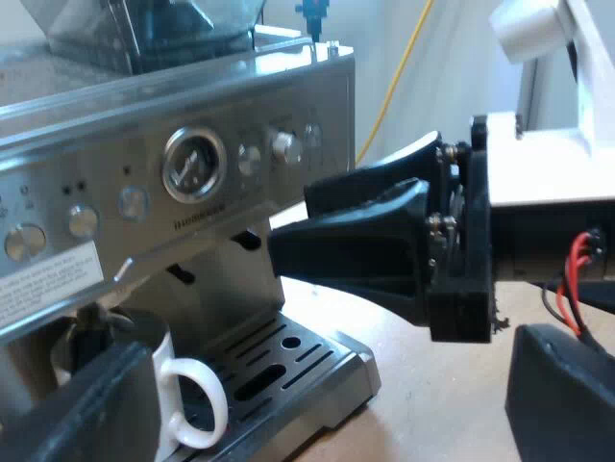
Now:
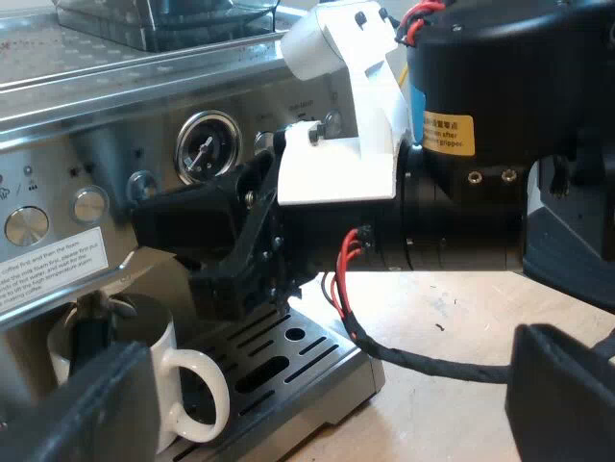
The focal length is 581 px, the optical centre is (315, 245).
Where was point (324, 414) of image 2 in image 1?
[322, 418]
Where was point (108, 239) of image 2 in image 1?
[101, 253]
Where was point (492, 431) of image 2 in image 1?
[488, 428]
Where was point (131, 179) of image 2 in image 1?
[121, 195]
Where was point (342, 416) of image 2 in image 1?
[340, 419]
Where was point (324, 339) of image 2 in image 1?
[319, 346]
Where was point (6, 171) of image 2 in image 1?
[4, 192]
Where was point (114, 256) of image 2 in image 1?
[109, 269]
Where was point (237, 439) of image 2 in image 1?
[237, 445]
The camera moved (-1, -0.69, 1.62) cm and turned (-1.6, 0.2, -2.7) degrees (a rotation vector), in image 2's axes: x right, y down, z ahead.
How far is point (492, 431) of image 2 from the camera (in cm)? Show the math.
Same point in image 1: (488, 428)
Lens distortion: small
With the camera's turn undone = (488, 428) rotated by (1.6, -0.2, 2.7) degrees = (476, 418)
Disparity in x = 476 - 492 = -16 px
Pixels from centre = 476 - 315 = 161 px
Depth = (focal length × move right - pixels from centre × move ahead) / disparity = (581 × (-1) - 161 × 1.62) / (-16) = (-581 - 260.82) / (-16) = -841.82 / (-16) = 52.6 cm
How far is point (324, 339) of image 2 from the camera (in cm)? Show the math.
Same point in image 1: (319, 346)
Lens distortion: small
With the camera's turn undone = (319, 346) rotated by (1.6, -0.2, 2.7) degrees = (313, 329)
Disparity in x = 313 - 324 = -11 px
Pixels from centre = 313 - 315 = -2 px
Depth = (focal length × move right - pixels from centre × move ahead) / disparity = (581 × (-1) - (-2) × 1.62) / (-11) = (-581 - (-3.24)) / (-11) = -577.76 / (-11) = 52.5 cm
